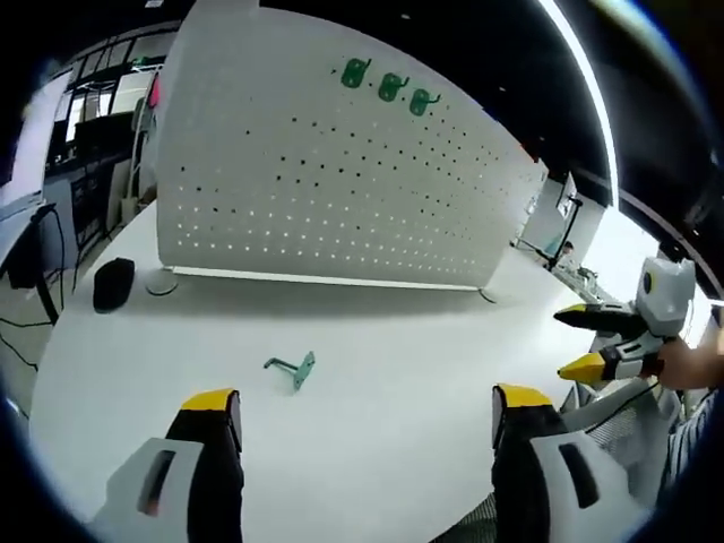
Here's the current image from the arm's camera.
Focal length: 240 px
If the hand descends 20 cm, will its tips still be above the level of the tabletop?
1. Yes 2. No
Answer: 2
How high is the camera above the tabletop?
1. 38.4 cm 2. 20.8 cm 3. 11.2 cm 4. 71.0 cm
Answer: 2
